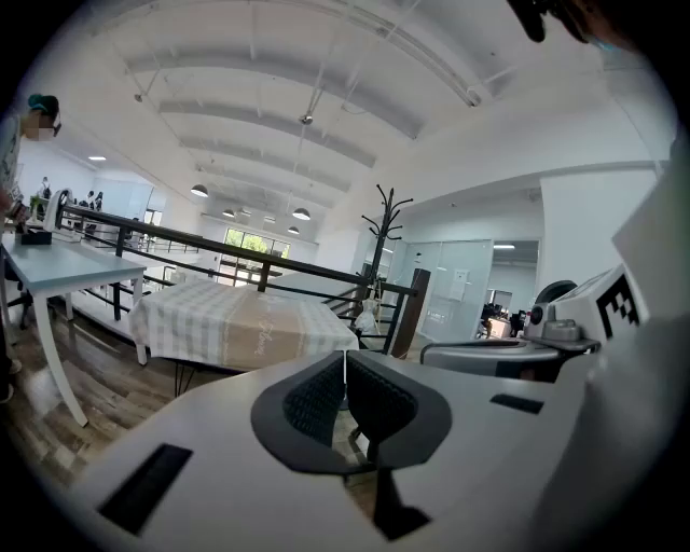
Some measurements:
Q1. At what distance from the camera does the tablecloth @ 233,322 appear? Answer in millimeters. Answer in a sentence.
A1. The tablecloth @ 233,322 has a depth from the camera of 559 millimeters.

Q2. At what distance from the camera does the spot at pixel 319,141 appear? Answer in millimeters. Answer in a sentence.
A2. The spot at pixel 319,141 has a depth from the camera of 2894 millimeters.

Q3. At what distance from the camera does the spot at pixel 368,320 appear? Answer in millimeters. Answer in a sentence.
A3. The spot at pixel 368,320 has a depth from the camera of 1042 millimeters.

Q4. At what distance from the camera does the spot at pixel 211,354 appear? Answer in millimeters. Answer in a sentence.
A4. The spot at pixel 211,354 has a depth from the camera of 522 millimeters.

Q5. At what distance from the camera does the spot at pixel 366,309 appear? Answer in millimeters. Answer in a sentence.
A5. The spot at pixel 366,309 has a depth from the camera of 1067 millimeters.

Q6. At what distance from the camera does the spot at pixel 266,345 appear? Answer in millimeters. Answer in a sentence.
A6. The spot at pixel 266,345 has a depth from the camera of 611 millimeters.

